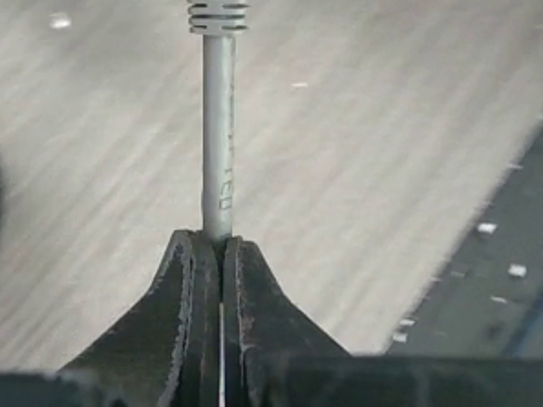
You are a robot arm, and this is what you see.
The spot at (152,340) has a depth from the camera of 0.09 m.
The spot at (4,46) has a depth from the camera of 0.23 m.
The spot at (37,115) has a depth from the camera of 0.24 m.
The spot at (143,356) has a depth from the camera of 0.08 m.
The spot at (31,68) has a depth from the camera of 0.24 m.
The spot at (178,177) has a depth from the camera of 0.27 m.
